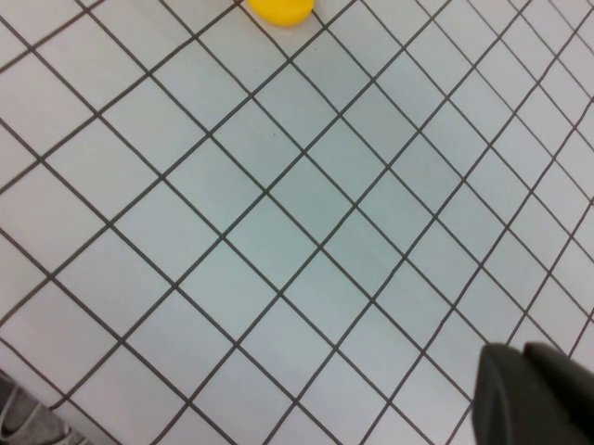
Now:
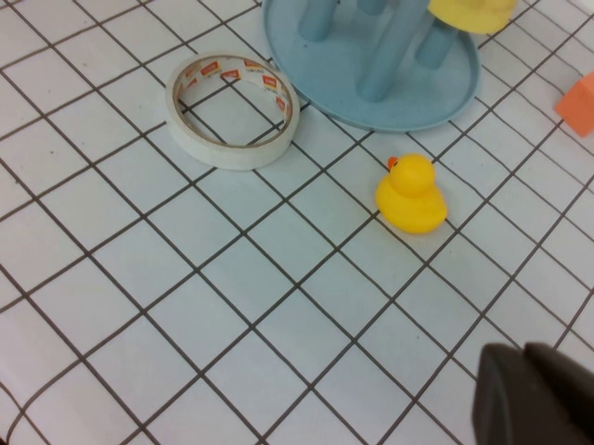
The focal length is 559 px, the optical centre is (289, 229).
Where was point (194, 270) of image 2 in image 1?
[27, 48]
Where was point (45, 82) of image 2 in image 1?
out of view
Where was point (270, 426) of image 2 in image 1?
[118, 213]
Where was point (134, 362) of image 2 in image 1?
out of view
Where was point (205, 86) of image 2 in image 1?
out of view
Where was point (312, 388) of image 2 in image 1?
[162, 179]
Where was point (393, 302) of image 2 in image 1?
[252, 98]
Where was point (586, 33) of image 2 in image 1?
out of view
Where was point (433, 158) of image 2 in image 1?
out of view
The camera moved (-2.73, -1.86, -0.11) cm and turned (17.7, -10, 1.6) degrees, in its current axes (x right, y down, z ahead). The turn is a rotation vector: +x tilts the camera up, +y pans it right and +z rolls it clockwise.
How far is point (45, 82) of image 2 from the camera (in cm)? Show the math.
In image 1: out of view, so can't triangulate
Estimated depth ≈ 37.3 cm
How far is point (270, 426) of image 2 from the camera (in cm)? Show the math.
In image 1: (118, 213)
Lens distortion: small
Without the rotation = (118, 213) rotated by (-17.7, 10, -1.6) degrees = (218, 391)
Parallax in x = 218 − 270 = -52 px
Pixels from centre = 218 − 289 = -71 px
Depth = (focal length × move right − pixels from centre × move ahead) ÷ parallax = (559 × (-2.73) − (-71) × (-0.11)) ÷ (-52) = (-1526.07 − 7.81) ÷ (-52) = -1533.88 ÷ (-52) = 29.5 cm
